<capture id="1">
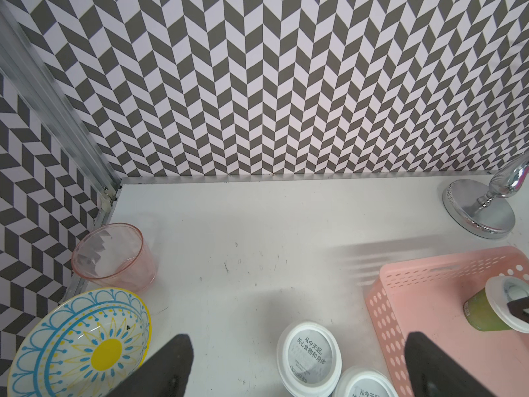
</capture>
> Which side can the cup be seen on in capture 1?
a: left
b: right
a
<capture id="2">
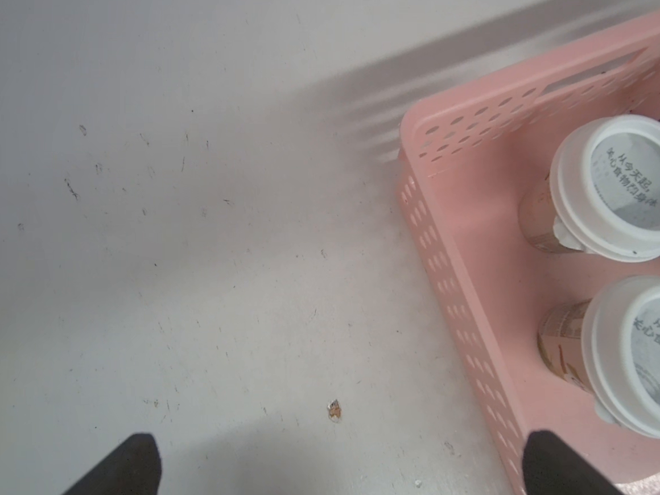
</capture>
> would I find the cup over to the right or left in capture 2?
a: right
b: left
a
